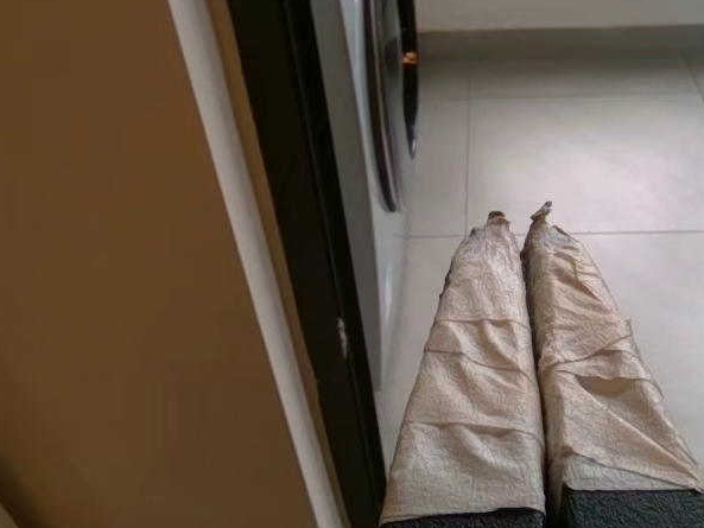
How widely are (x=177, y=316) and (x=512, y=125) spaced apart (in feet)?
4.743

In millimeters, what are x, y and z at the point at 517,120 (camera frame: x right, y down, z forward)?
(408, -355, 1906)

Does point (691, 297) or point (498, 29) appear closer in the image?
point (691, 297)

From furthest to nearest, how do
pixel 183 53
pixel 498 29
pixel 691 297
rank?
1. pixel 498 29
2. pixel 691 297
3. pixel 183 53

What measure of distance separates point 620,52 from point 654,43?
97mm

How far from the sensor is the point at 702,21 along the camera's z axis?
2029 mm

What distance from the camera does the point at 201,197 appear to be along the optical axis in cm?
52.3

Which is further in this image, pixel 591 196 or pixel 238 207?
pixel 591 196

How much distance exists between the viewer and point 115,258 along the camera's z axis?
565 millimetres

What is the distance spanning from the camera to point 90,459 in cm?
72.3

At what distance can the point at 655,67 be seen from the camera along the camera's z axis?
6.654 feet

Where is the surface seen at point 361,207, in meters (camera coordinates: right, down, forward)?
(0.013, -0.071, 0.986)

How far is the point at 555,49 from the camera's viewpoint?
7.029 feet

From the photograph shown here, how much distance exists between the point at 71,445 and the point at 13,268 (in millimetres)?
202

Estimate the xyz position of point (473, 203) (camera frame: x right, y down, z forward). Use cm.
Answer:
(25.9, -12.9, 165.6)

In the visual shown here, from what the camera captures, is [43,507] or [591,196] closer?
[43,507]

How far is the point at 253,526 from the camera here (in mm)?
765

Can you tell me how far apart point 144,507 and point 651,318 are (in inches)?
35.84

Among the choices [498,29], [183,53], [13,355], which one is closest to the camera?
[183,53]

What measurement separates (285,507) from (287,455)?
8.1 cm

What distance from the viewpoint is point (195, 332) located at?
60.3 centimetres

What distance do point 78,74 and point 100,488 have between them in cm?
42.6

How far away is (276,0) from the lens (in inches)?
20.52
